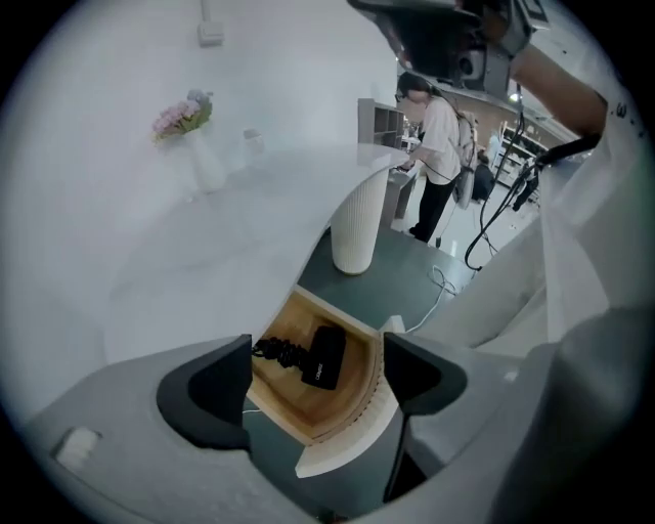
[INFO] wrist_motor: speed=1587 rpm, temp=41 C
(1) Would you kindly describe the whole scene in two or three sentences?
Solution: A gripper with black fingertips is positioned around an open wooden drawer with a curved front, which holds a black object with a coiled cord. Beside it is a white curved table with a vase of pink and purple flowers and a ribbed white leg. In the background, a person in a white top and dark trousers stands near a grey shelf.
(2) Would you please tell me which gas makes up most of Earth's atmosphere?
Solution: Nitrogen
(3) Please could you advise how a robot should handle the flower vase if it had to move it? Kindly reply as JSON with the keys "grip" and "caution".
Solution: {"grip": "hold the white body of the vase gently and keep it upright", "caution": "avoid squeezing hard or crushing the flowers"}
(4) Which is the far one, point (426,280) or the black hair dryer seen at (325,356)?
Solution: Point (426,280)
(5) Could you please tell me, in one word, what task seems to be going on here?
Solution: Storing
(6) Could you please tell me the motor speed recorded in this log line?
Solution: 1587 rpm
